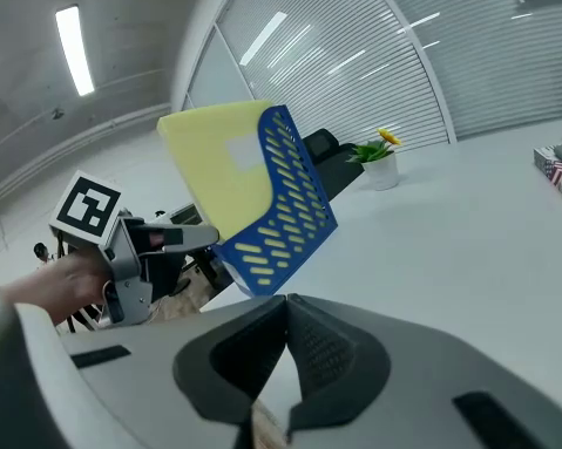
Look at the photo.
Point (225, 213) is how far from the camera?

Approximately 25.2 cm

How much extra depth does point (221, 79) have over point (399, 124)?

Approximately 62.6 cm

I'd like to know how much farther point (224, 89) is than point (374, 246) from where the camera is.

Approximately 105.0 cm

